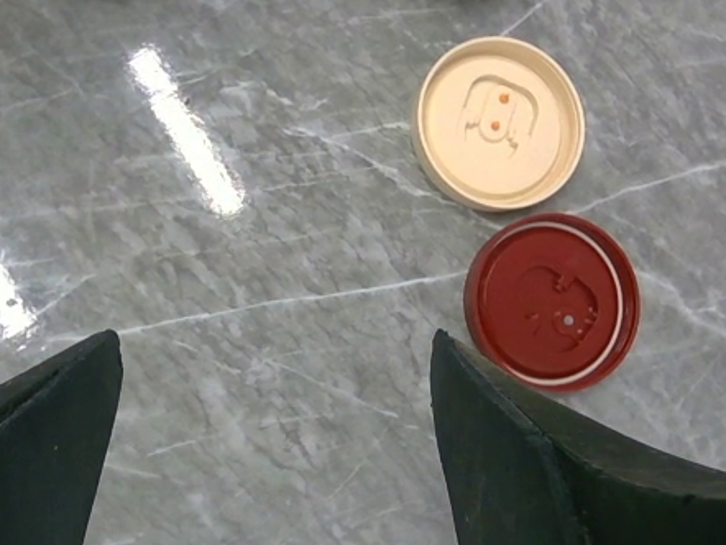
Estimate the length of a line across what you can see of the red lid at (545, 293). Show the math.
Actual size ≈ 12.0 cm
Endpoints: (481, 251), (627, 348)
Size in pixels = √((627 − 481)² + (348 − 251)²) = 175 px
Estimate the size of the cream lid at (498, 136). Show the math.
Actual size ≈ 11.9 cm
Endpoints: (498, 38), (498, 210)
Size in pixels = 210 − 38 = 172 px
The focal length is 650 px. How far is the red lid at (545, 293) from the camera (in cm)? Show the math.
Depth = focal length × actual size ÷ size in pixels = 650 × 12.0 ÷ 175 = 44.6 cm
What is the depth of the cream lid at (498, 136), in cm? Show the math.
Depth = focal length × actual size ÷ size in pixels = 650 × 11.9 ÷ 172 = 45.0 cm
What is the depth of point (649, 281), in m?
0.451
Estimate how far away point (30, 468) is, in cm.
10.0
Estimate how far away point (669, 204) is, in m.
0.459
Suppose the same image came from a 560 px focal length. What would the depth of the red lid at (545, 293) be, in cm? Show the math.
Depth = focal length × actual size ÷ size in pixels = 560 × 12.0 ÷ 175 = 38.4 cm
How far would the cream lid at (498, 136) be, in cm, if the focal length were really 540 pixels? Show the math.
Depth = focal length × actual size ÷ size in pixels = 540 × 11.9 ÷ 172 = 37.4 cm
